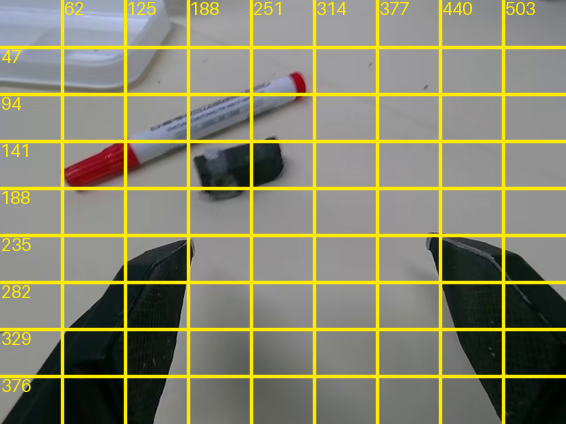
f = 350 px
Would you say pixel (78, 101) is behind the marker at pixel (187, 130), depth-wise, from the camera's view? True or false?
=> true
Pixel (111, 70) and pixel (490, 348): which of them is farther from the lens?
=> Pixel (111, 70) sits farther back.
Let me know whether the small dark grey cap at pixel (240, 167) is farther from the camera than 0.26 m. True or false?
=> false
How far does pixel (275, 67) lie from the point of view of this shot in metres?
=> Its depth is about 0.213 m.
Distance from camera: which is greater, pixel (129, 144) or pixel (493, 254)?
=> Pixel (129, 144) is further.
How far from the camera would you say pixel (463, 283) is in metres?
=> Close to 0.084 m.
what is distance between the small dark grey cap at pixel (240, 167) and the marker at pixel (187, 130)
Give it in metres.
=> The distance is about 0.037 m.
